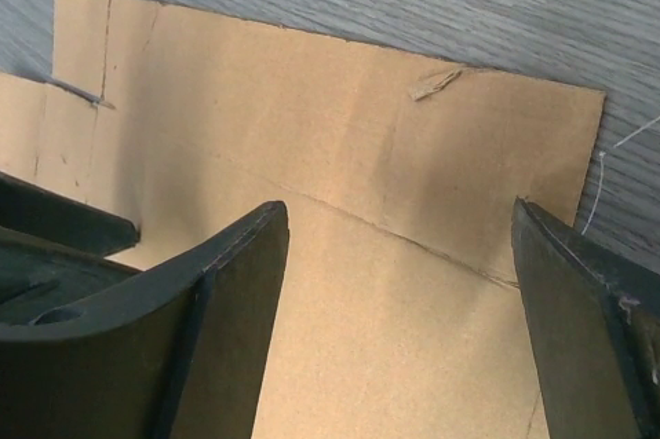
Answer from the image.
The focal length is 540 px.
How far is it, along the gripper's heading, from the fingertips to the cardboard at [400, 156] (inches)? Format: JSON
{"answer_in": 1.1}
